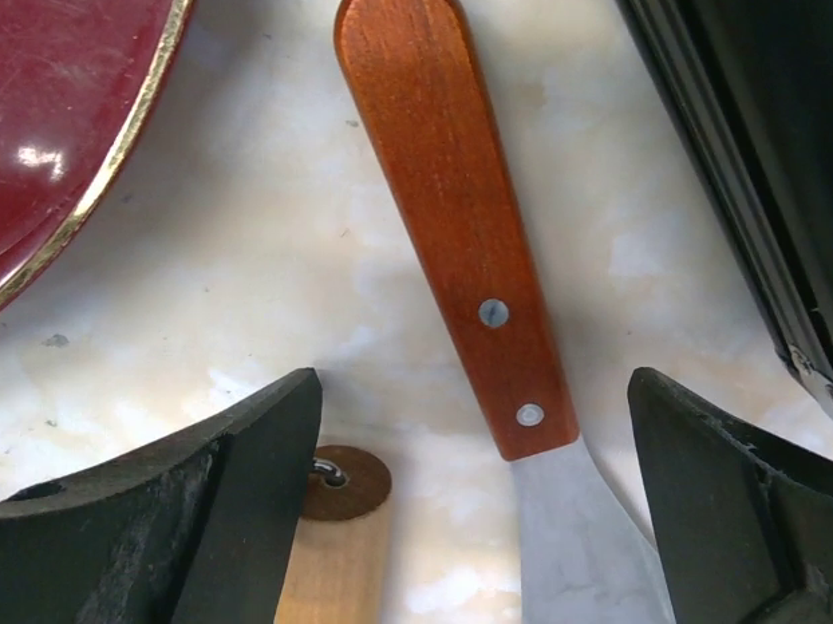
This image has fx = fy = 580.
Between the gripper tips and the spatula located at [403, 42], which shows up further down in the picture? The gripper tips are further down in the picture.
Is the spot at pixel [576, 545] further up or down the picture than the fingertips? The spot at pixel [576, 545] is further down in the picture.
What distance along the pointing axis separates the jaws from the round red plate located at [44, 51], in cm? Still 3 centimeters.
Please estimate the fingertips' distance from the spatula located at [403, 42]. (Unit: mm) 82 millimeters away.
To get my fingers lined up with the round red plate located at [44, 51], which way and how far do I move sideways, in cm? Close to 8 centimeters to the left.
